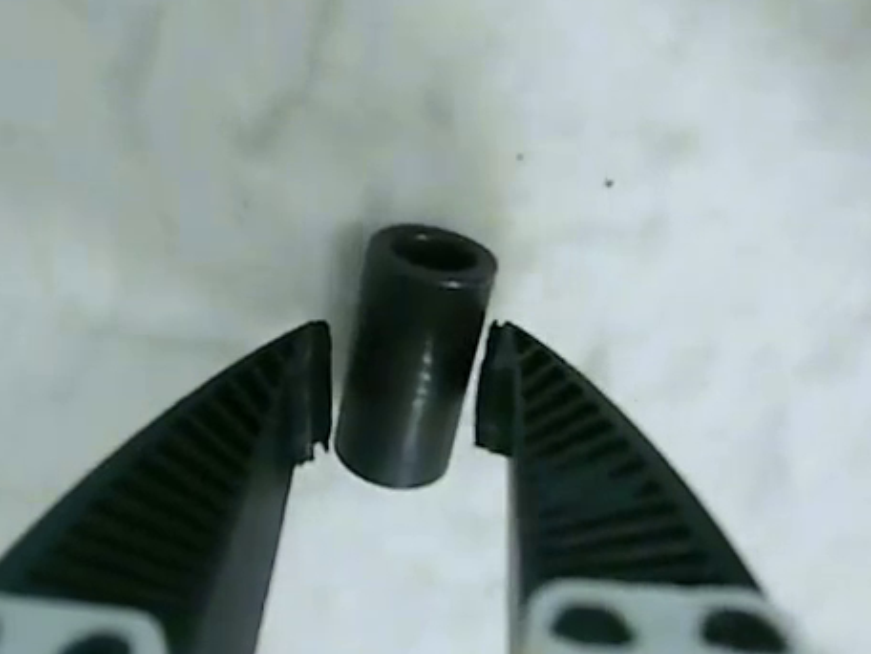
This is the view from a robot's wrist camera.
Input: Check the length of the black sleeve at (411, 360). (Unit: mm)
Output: 39 mm
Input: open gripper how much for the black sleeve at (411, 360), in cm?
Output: 2 cm
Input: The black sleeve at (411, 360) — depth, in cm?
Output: 12 cm
